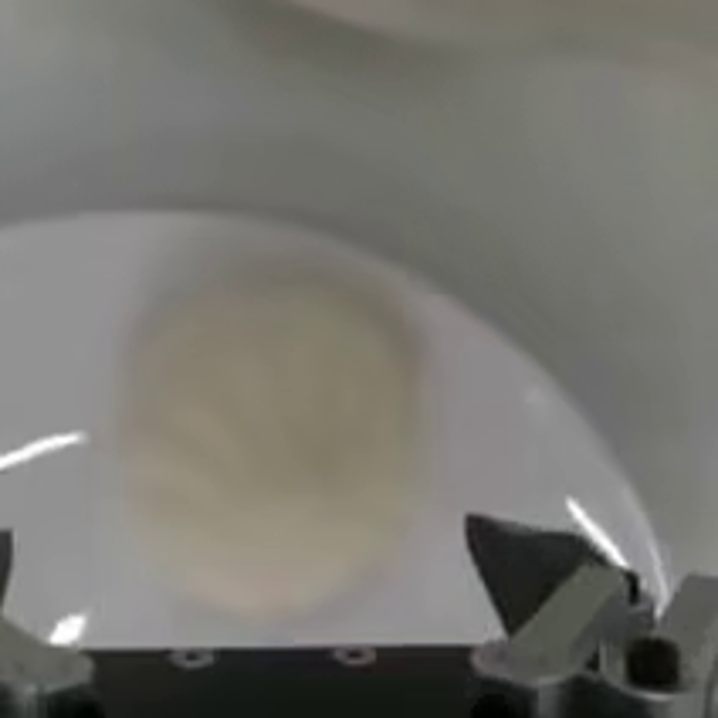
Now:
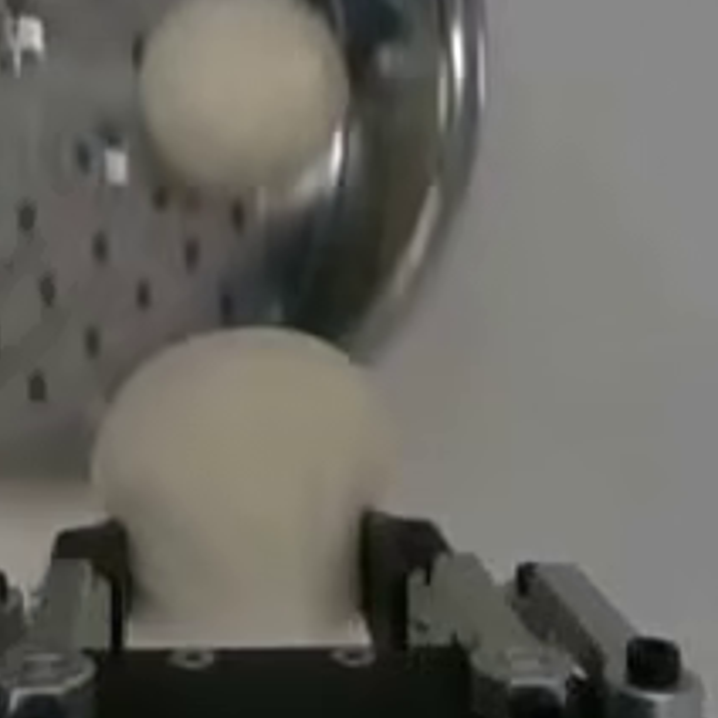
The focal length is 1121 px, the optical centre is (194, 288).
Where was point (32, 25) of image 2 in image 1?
out of view
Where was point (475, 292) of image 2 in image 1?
out of view
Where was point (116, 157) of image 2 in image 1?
out of view
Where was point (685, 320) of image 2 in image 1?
out of view
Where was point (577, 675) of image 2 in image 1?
on the gripper
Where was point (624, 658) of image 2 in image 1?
on the gripper
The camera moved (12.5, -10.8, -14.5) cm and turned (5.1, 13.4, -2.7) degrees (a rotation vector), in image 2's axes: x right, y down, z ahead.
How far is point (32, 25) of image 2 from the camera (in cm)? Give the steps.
Same point in image 1: out of view, so can't triangulate
Estimated depth: about 37.5 cm
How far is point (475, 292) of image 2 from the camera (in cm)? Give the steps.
Same point in image 1: out of view, so can't triangulate
Estimated depth: about 53.3 cm
